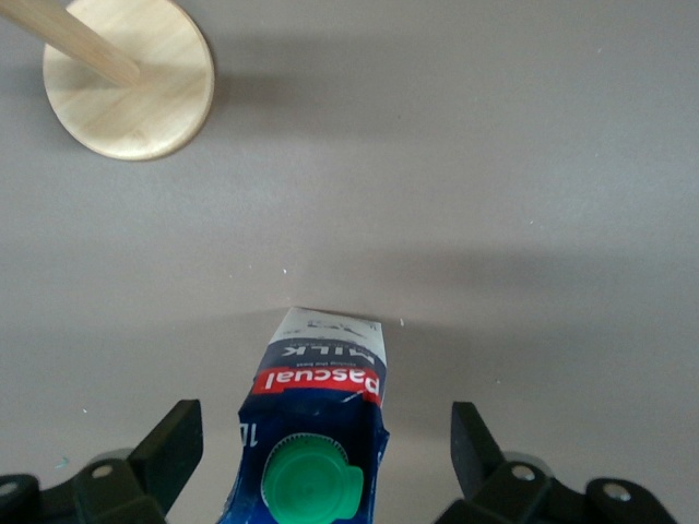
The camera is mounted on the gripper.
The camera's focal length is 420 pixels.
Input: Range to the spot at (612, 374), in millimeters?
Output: Approx. 351 mm
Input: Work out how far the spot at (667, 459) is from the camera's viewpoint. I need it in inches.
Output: Approx. 14.2 in
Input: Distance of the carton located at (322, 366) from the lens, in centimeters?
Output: Approx. 19.0 cm
